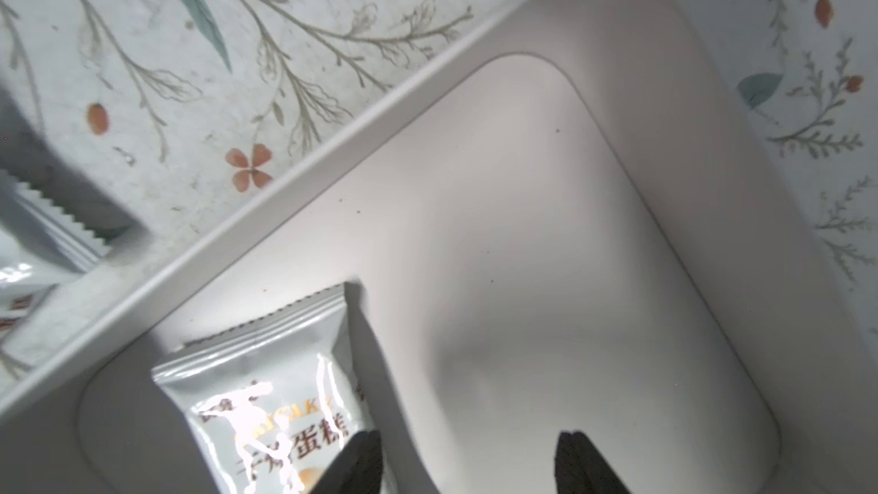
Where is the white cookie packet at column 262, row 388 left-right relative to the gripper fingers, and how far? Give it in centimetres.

Something like 6.0 cm left.

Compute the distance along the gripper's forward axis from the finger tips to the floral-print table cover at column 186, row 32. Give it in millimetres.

Looks like 61 mm.

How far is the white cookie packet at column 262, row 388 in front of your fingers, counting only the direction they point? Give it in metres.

0.016 m in the pointing direction.

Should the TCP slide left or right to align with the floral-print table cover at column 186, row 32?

Left, as far as I can tell.

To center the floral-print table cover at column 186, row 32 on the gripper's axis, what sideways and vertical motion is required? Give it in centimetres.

You'd move 8.4 cm left and 8.6 cm up.

